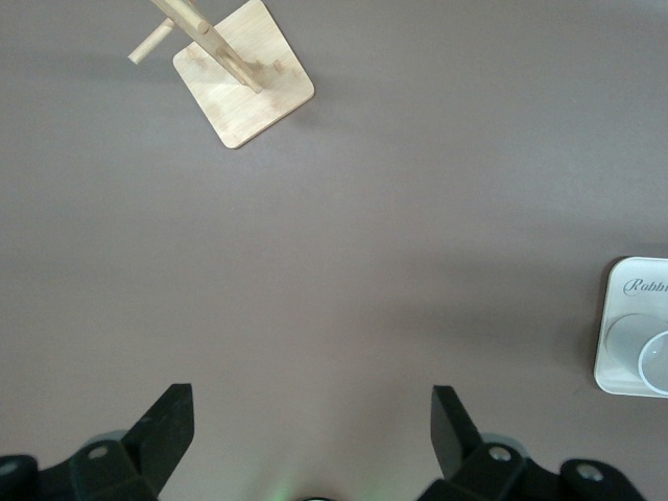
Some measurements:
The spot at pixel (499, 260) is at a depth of 624 millimeters.
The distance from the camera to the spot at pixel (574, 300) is 627 millimeters.
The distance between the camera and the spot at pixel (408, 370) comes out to 658 millimeters.
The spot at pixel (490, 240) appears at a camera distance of 620 millimeters.
